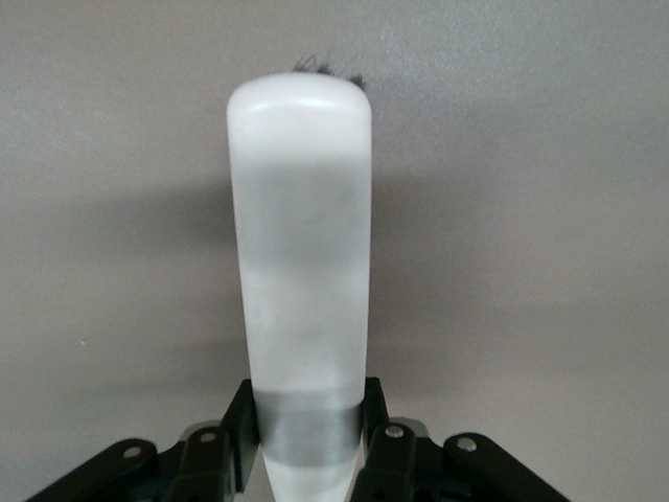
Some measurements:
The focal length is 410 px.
[INFO] farther target (the spot at (250, 435), the spot at (247, 174)): The spot at (250, 435)
[INFO] larger camera distance the spot at (304, 109) or the spot at (440, 24): The spot at (440, 24)
[INFO] viewer distance to the spot at (235, 337): 201 mm
